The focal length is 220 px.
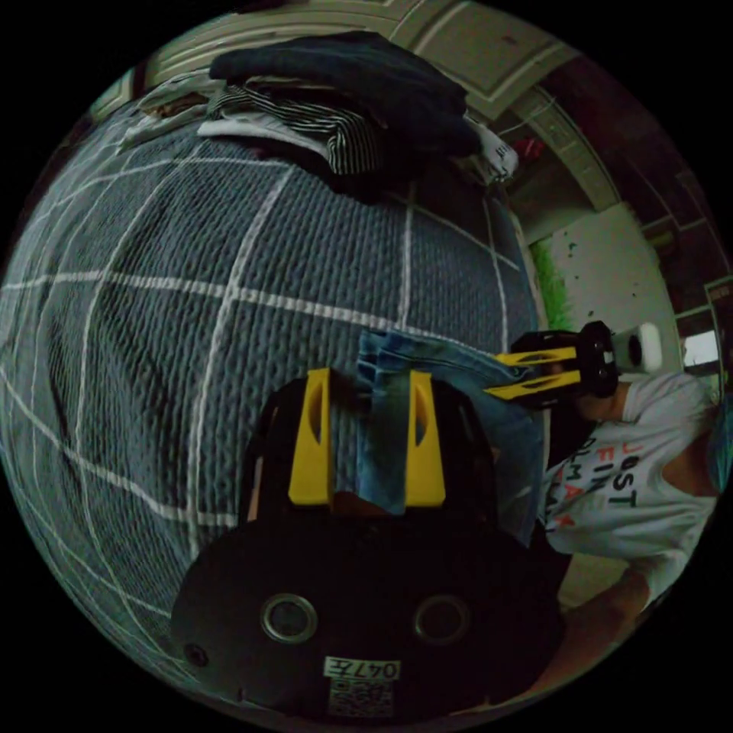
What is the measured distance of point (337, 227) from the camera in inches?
10.36

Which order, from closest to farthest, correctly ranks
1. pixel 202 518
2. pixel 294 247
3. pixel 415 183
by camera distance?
pixel 202 518, pixel 294 247, pixel 415 183

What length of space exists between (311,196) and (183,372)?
300 millimetres

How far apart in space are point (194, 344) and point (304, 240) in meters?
0.187

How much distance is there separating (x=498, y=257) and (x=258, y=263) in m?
0.479

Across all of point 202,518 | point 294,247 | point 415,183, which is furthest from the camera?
point 415,183

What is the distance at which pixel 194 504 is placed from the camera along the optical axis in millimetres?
160

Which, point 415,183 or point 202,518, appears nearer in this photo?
point 202,518

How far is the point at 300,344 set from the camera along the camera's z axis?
233 mm

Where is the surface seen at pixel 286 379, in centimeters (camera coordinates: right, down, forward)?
(-8.9, 0.5, 22.3)

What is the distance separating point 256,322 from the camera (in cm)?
21.8

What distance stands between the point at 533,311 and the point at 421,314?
1.189 ft

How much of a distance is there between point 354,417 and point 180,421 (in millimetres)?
197

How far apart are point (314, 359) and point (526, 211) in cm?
260.8

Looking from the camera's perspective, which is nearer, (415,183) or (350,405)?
(350,405)

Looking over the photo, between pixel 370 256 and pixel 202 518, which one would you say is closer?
pixel 202 518

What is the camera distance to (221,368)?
7.85 inches

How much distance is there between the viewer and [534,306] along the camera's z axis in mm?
434

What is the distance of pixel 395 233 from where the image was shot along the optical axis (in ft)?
0.974

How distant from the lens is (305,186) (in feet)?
0.830

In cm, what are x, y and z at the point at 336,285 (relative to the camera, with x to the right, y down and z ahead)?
(-4.1, -11.1, 25.5)

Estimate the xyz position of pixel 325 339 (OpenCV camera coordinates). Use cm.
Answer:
(-5.0, -4.0, 24.4)

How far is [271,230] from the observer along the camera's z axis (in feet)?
0.760
